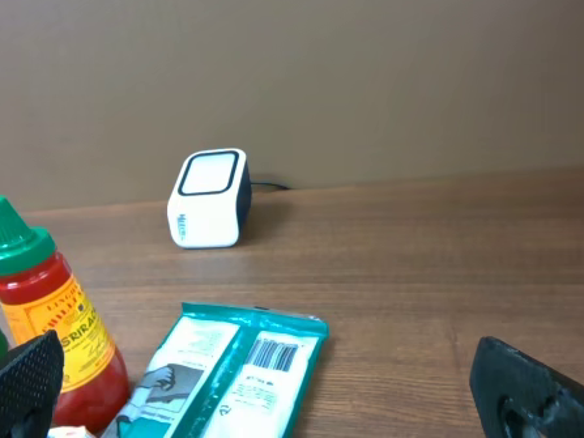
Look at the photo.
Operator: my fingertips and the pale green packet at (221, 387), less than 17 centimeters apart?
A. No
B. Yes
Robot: A
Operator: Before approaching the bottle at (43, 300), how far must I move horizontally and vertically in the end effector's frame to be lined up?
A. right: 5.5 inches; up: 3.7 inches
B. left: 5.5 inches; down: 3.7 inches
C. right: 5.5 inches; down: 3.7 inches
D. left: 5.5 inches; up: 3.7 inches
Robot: B
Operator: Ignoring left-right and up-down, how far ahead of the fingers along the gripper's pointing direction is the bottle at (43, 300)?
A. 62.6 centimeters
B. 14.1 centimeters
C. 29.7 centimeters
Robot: B
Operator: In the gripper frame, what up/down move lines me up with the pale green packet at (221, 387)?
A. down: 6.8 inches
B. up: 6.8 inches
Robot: A
